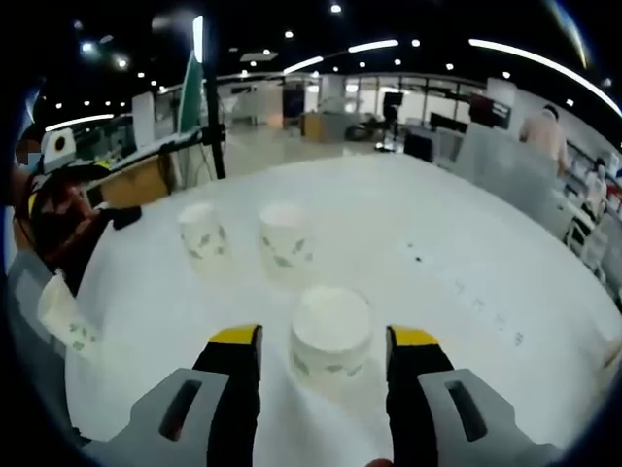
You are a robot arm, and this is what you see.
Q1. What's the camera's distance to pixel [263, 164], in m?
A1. 3.271 m.

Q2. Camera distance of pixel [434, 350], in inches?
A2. 2.9 in from the camera.

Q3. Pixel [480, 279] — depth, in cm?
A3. 24.3 cm, roughly.

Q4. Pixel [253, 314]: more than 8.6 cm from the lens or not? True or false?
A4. True.

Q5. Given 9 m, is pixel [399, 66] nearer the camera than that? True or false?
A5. True.

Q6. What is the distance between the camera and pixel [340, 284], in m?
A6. Its depth is about 0.242 m.

